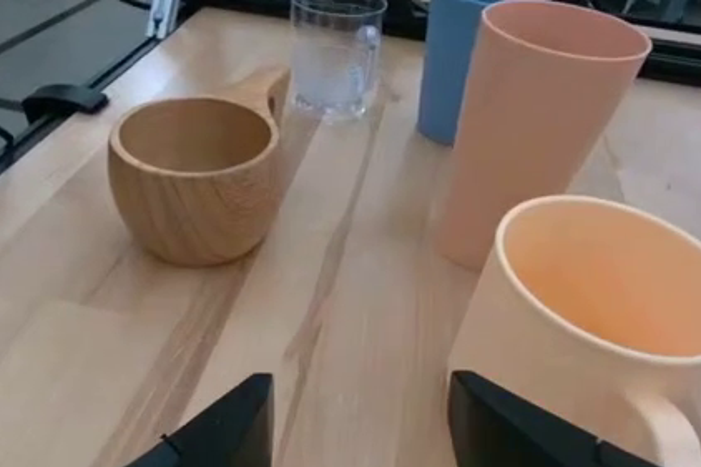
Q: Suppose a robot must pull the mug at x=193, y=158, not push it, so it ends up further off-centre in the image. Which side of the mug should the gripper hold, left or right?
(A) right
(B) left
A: B
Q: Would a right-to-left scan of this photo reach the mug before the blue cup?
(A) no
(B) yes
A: A
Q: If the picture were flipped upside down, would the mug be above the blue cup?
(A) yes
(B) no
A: A
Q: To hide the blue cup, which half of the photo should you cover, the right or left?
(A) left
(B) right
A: B
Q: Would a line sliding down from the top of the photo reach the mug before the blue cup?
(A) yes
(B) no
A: B
